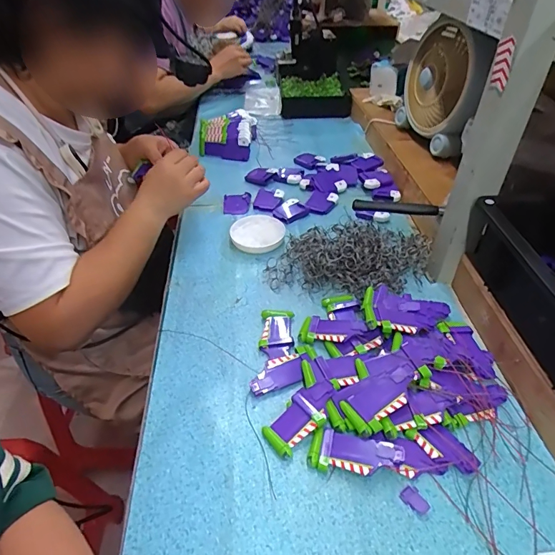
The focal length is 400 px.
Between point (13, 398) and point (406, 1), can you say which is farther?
point (406, 1)

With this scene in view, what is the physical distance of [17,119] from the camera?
0.533m

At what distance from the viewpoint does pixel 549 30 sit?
15.12 inches

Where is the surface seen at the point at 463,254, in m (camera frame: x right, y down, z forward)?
(0.259, -0.032, 0.565)

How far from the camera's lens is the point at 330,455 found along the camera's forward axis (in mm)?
406

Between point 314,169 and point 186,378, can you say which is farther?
point 314,169

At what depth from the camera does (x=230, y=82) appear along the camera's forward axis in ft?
4.028

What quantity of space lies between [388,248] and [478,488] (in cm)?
32.5

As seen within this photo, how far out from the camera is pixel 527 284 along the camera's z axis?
0.453 meters

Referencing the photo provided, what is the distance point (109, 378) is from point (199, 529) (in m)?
0.413

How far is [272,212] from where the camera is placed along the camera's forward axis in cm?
74.9

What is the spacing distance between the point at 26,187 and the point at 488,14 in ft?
2.020

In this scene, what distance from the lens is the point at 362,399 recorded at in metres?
0.434

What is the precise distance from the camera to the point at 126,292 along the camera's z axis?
621 millimetres

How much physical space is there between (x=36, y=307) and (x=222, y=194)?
1.314 ft

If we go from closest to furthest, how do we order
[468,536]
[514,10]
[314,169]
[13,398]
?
1. [468,536]
2. [514,10]
3. [314,169]
4. [13,398]

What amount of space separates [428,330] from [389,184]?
38.3 centimetres

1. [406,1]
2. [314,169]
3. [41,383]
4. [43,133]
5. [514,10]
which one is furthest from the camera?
[406,1]

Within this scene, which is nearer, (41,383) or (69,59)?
(69,59)

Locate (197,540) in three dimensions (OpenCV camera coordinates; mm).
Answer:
(-71, 235, 362)

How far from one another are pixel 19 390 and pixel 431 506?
1434mm

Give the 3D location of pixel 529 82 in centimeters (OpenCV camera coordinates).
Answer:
(25.7, -19.9, 41.3)

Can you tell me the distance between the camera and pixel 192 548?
0.358 meters
